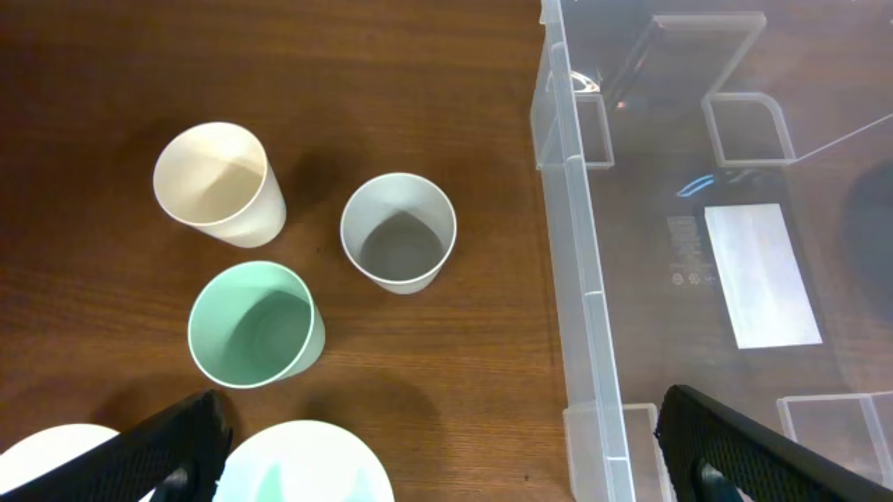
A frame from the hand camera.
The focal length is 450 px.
Would the test x > width / 2 evaluate to true for the white cup located at [218, 194]?
no
Which side should I shove the mint green plastic cup located at [256, 321] from, right or left, so it slides out of the frame across the closer side edge?
right
